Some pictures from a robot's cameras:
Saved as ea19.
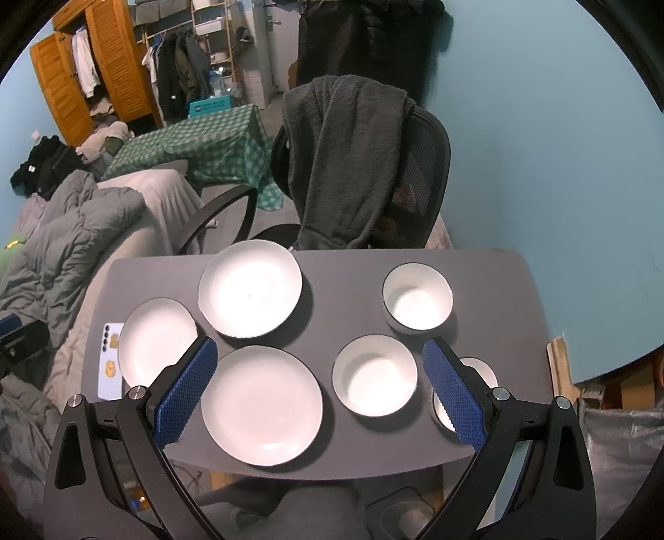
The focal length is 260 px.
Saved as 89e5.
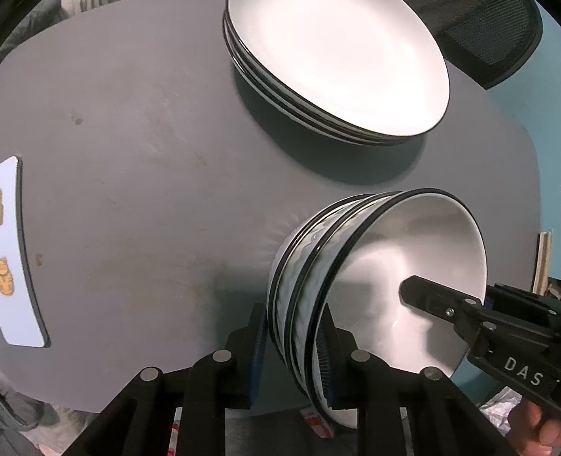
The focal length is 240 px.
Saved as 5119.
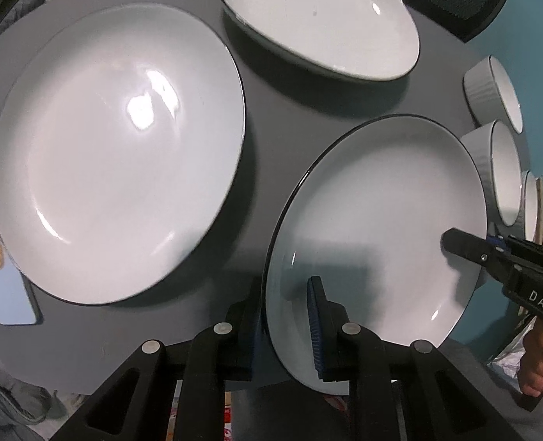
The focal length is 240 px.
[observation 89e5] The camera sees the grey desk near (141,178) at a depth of 10.8 cm.
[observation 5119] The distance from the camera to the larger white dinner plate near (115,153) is 9.9 cm.
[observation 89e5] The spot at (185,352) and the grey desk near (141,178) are 9.8 cm apart.
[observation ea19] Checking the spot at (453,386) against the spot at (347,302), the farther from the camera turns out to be the spot at (347,302).
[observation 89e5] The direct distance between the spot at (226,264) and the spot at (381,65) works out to 16.4 cm.
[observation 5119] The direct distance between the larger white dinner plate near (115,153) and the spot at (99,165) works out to 1.1 cm.
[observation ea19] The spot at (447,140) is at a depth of 35.9 cm.
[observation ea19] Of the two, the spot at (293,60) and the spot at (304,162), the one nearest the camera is the spot at (304,162).
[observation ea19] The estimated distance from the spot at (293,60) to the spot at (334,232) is 243.8 cm.
